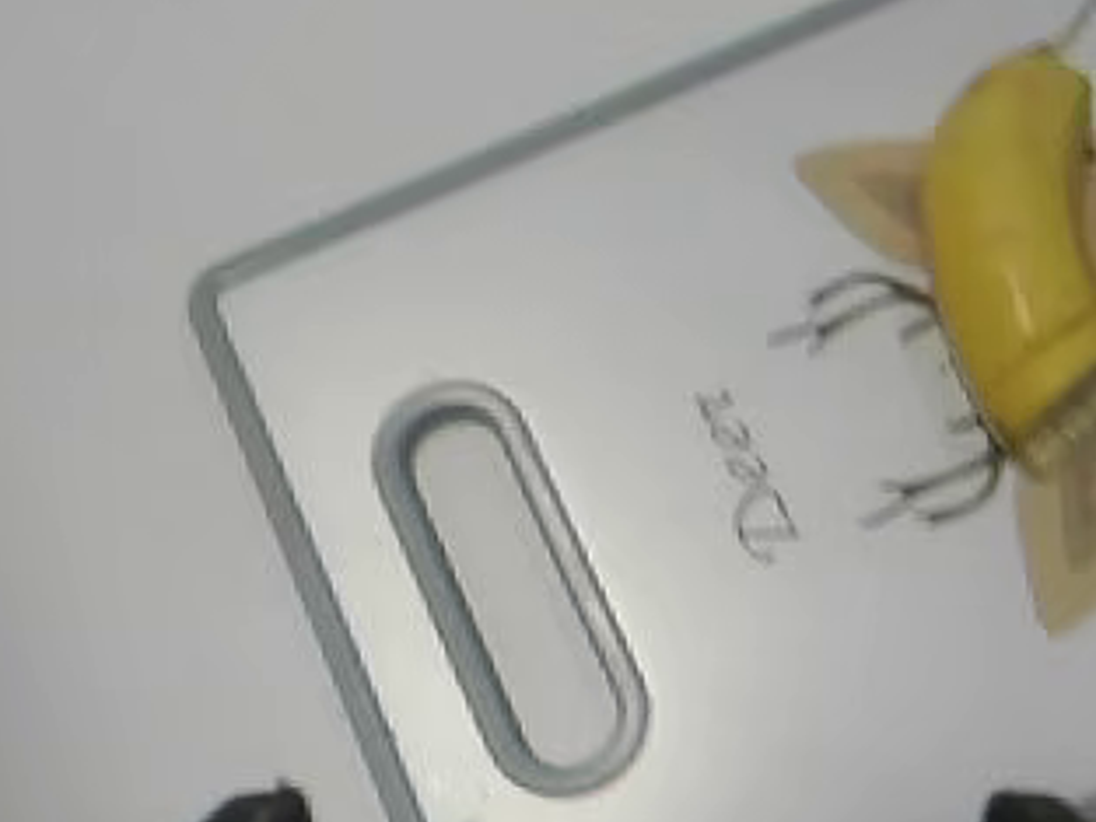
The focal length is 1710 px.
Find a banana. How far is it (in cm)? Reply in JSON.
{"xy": [1031, 327], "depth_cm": 39.3}
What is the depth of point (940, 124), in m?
0.420
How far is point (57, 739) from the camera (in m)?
0.415
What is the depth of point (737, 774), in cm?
39.9
